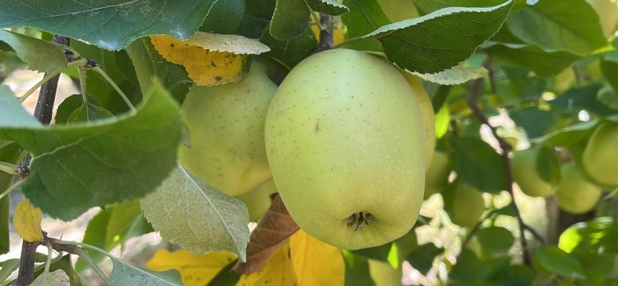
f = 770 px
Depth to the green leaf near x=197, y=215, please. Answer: Depth: 329mm.
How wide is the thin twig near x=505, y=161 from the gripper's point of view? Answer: Something like 6mm.
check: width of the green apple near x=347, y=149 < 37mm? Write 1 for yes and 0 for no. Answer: 0
